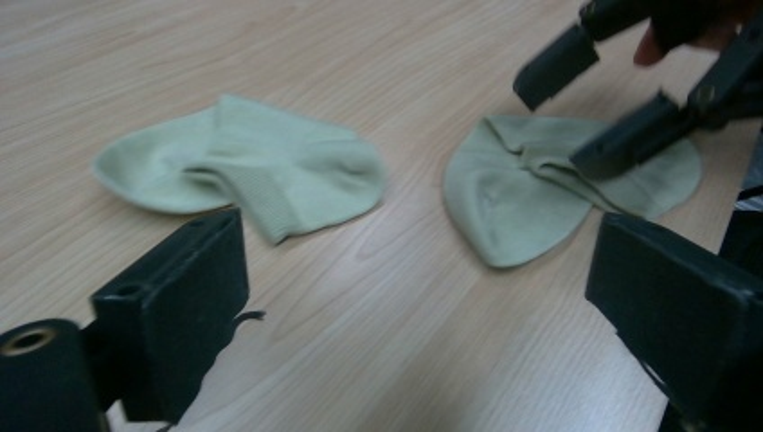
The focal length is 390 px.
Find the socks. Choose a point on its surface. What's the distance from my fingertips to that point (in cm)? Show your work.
Where the fingertips would meet: pixel (414, 242), depth ≈ 11.4 cm
Socks: pixel (243, 166), depth ≈ 19.4 cm
Ahead = object depth - fingertip depth = 19.4 - 11.4 = 8.0 cm
Right of the fingertips ≈ -7.8 cm
Down from the fingertips ≈ -3.2 cm
Distance = sqrt(ahead^2 + right^2 + down^2) = sqrt(8.0^2 + (-7.8)^2 + (-3.2)^2) = 11.6 cm
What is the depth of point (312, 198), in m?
0.194
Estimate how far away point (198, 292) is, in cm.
7.3
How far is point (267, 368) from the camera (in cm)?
14.6
